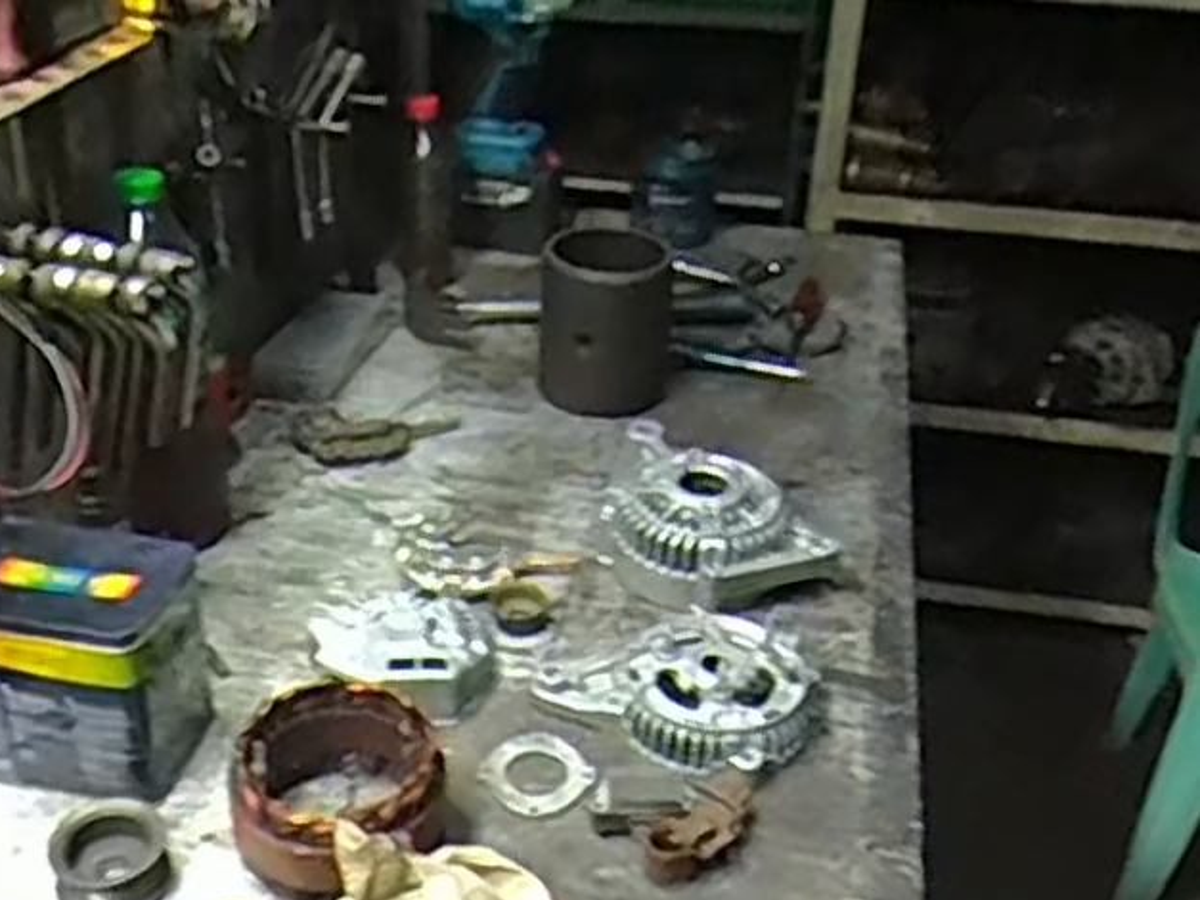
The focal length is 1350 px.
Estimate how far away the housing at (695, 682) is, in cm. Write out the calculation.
Endpoints: (530, 685), (823, 713)
Physical span ≈ 18.3 cm
Span in the image = √((823 − 530)² + (713 − 685)²) = 294 px
Depth = focal length × physical span ÷ span in the image = 1350 × 18.3 ÷ 294 = 84.0 cm
